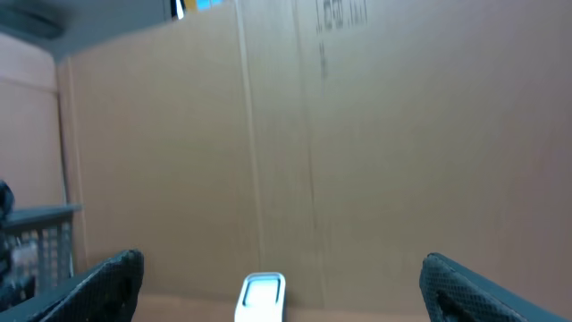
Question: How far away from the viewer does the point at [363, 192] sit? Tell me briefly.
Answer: Estimated at 0.609 m.

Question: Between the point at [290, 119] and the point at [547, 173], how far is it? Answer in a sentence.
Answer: It comes to 0.484 m.

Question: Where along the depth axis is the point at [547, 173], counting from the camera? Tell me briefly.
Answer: 0.497 m.

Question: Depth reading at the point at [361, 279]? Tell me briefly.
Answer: About 0.612 m.

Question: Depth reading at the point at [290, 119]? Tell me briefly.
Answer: 0.664 m, roughly.

